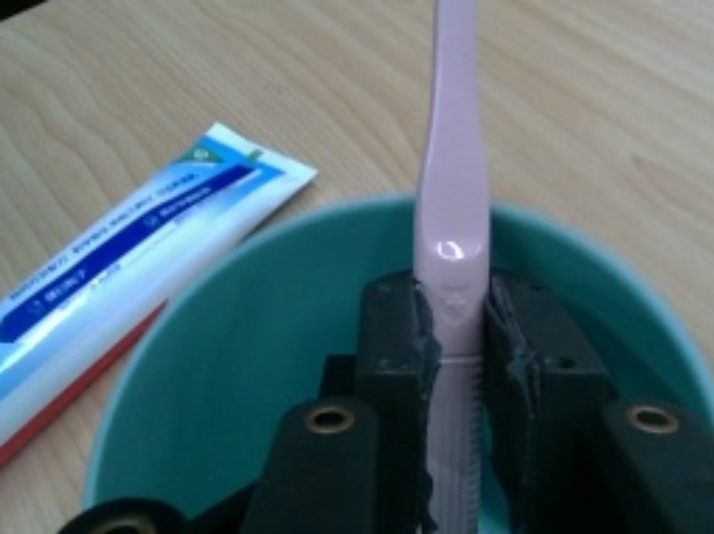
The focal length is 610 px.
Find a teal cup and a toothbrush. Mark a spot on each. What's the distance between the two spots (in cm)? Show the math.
Teal cup: at (226, 363), depth ≈ 11.5 cm
Toothbrush: at (451, 262), depth ≈ 9.8 cm
Offset across the image ≈ 4.5 cm
Depth offset = 11.5 − 9.8 = 1.7 cm
Distance = √(offset across the image² + depth offset²) = √(4.5² + 1.7²) = 4.8 cm
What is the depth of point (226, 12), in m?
0.334
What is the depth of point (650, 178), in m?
0.233
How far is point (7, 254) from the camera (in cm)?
25.2
